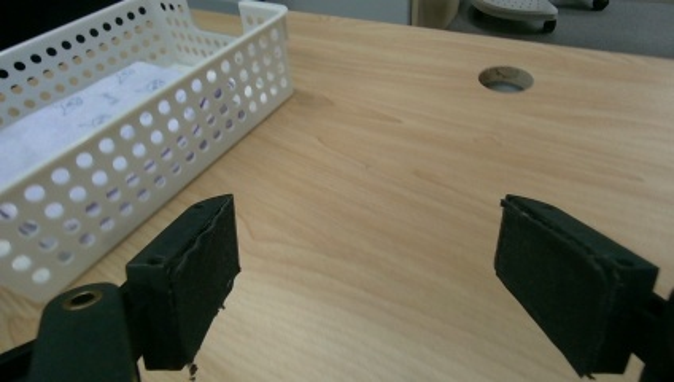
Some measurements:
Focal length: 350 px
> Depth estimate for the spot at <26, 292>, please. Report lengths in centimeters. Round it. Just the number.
21
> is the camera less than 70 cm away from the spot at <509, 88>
yep
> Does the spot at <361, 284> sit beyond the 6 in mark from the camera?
yep
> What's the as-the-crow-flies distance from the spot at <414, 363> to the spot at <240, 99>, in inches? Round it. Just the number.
9
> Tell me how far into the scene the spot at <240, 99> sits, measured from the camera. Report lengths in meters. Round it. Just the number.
0.29
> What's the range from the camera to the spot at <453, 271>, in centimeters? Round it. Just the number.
20
